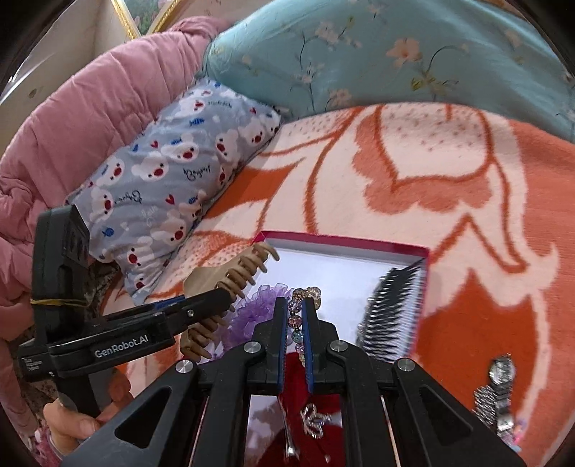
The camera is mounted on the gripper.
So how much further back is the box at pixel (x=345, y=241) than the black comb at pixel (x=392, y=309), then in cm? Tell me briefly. Estimated 6.9 cm.
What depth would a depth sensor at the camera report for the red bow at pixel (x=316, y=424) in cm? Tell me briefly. I'd say 12.9 cm.
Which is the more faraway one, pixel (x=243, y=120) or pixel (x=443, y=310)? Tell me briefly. It would be pixel (x=243, y=120).
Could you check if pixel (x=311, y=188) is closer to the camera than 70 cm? Yes
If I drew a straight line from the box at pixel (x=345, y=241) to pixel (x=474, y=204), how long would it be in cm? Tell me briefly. Estimated: 18.8 cm.
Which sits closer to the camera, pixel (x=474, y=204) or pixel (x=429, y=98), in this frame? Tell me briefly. Pixel (x=474, y=204), by the look of it.
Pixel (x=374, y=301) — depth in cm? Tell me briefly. I'd estimate 18.7 cm.
